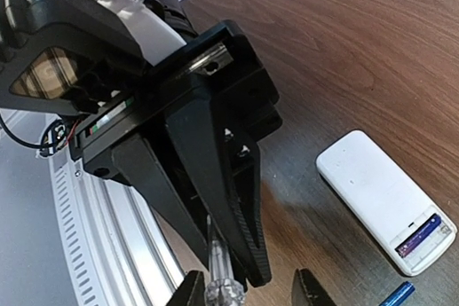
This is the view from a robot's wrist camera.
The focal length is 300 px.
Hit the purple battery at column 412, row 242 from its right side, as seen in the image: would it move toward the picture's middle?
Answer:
Yes.
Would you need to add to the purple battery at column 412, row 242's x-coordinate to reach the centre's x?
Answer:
No.
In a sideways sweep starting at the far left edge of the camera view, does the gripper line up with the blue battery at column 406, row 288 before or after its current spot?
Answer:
After.
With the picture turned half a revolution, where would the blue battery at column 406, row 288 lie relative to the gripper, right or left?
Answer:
Left.
